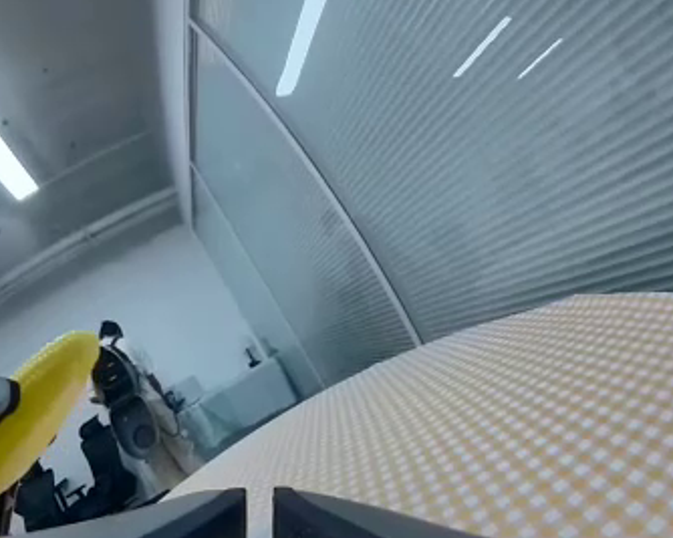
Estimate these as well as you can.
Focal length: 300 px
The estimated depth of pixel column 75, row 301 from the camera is 245.3 cm.
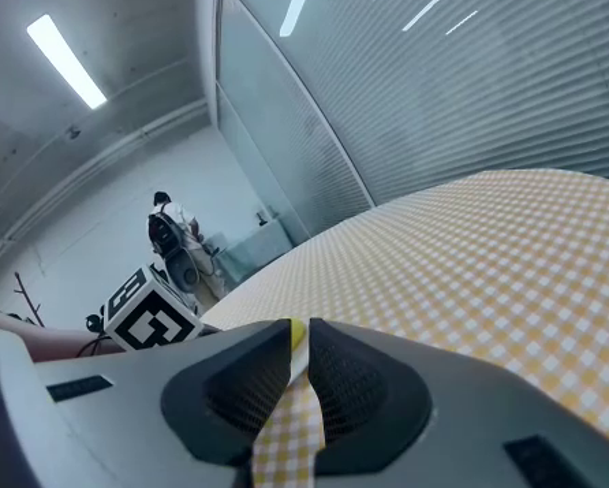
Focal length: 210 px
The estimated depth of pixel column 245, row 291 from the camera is 67.4 cm.
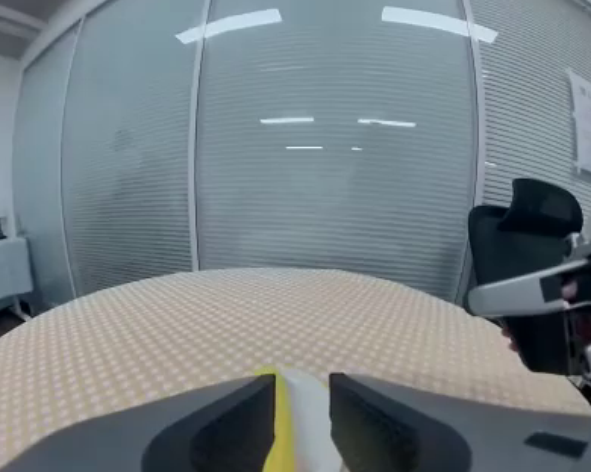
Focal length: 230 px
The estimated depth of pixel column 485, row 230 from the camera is 60.4 cm.
